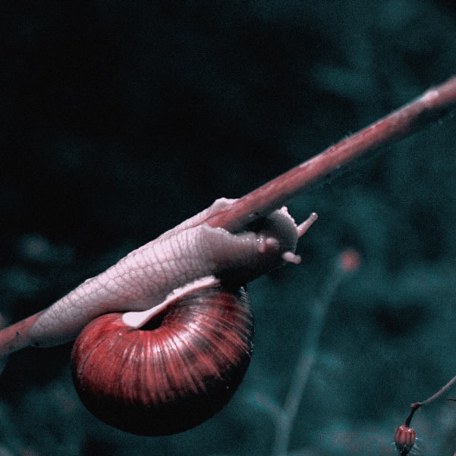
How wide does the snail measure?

33 mm

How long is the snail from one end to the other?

57 mm

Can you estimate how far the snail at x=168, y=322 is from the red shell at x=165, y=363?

10 mm

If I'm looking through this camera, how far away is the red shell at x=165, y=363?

95 mm

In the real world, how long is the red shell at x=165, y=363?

34 mm

